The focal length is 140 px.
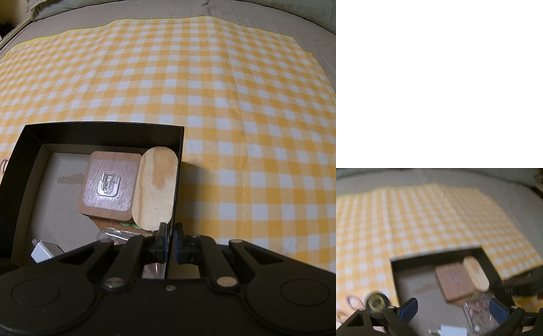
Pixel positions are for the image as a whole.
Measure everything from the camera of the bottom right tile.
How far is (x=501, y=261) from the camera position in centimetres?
37.8

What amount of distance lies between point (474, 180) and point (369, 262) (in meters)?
0.798

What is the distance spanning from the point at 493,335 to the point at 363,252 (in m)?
0.343

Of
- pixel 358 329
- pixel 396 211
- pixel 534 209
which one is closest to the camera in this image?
pixel 358 329

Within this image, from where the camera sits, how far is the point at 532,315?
0.235 feet

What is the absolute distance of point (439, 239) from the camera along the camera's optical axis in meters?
0.385

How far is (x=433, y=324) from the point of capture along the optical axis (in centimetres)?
23.5

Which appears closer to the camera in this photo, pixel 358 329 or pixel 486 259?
pixel 358 329

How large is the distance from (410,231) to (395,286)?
0.174 meters

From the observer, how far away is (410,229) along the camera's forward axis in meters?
0.394

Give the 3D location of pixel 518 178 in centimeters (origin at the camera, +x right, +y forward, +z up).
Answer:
(70.5, 99.2, 72.6)

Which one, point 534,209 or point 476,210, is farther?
point 534,209

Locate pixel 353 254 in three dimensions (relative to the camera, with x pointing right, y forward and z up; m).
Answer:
(-0.225, 0.302, 0.001)

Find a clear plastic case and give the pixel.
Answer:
(477, 316)

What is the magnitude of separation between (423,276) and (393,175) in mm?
646

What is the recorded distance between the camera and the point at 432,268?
0.303 m

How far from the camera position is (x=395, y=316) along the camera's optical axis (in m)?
0.083

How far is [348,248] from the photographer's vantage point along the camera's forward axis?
0.311 metres
